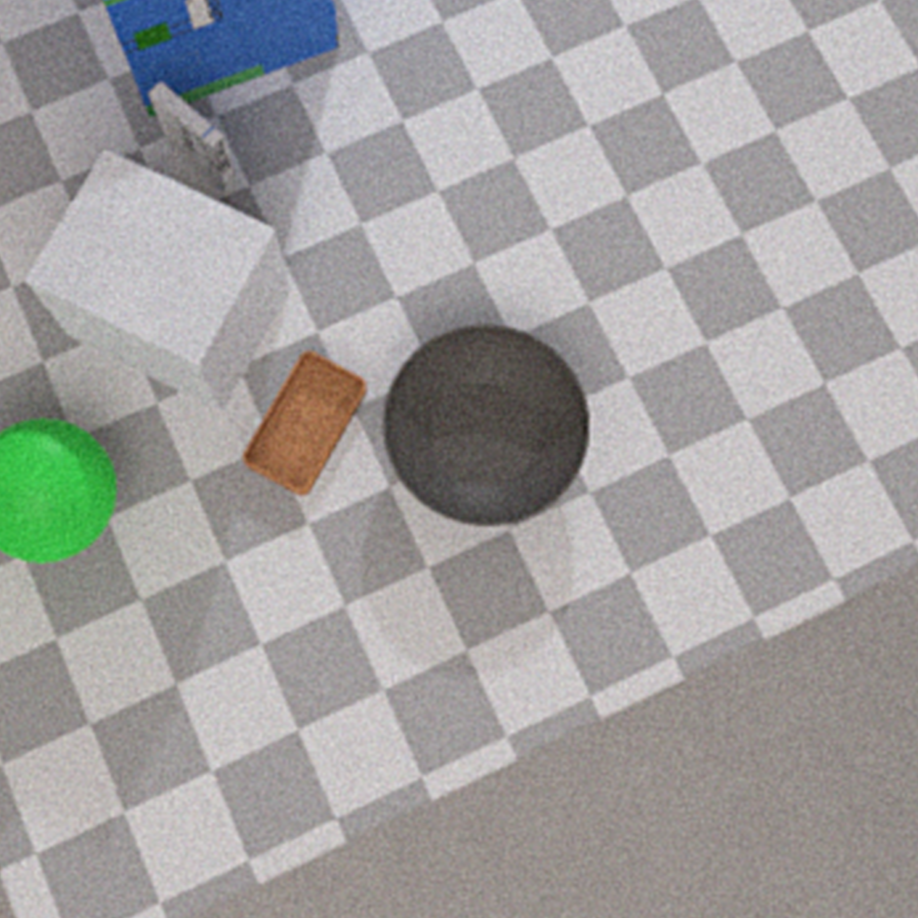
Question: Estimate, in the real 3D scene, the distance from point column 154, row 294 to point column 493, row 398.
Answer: 17 cm.

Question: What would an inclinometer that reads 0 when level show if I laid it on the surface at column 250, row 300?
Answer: 89 deg.

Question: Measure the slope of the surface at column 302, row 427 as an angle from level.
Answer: 0 deg.

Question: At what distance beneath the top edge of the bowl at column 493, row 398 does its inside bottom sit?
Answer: 2 cm.

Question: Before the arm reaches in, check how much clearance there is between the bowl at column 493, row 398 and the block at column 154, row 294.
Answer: 7 cm.

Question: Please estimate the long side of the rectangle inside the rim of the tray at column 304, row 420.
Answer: 6 cm.

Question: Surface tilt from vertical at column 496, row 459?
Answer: 90 deg.

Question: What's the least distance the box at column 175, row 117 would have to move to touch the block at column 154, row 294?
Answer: 3 cm.

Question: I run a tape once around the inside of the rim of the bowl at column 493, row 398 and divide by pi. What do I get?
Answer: 10 cm.

